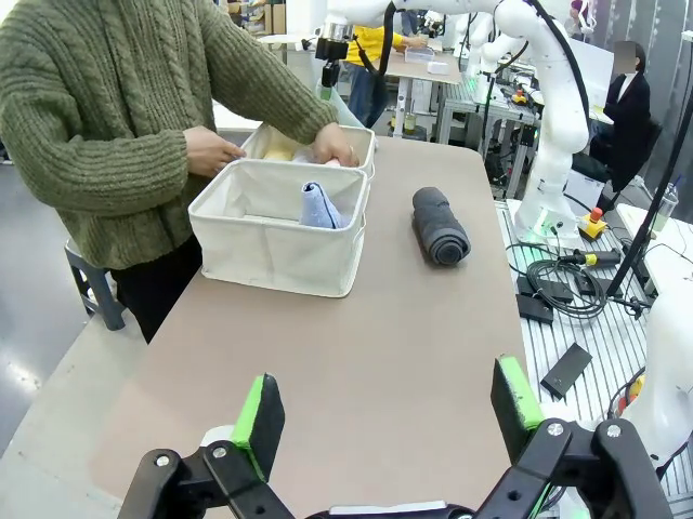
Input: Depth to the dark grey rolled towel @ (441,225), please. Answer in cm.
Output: Maybe 72.1 cm.
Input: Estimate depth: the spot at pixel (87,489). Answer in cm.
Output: Maybe 104.5 cm.
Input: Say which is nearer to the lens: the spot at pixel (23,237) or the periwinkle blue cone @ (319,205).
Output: The periwinkle blue cone @ (319,205) is nearer.
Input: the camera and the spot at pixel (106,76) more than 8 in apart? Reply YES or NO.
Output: YES.
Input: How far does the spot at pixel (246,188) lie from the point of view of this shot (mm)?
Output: Roughly 807 mm.
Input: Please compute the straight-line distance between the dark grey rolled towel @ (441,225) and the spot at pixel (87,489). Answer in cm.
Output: approx 147.9 cm
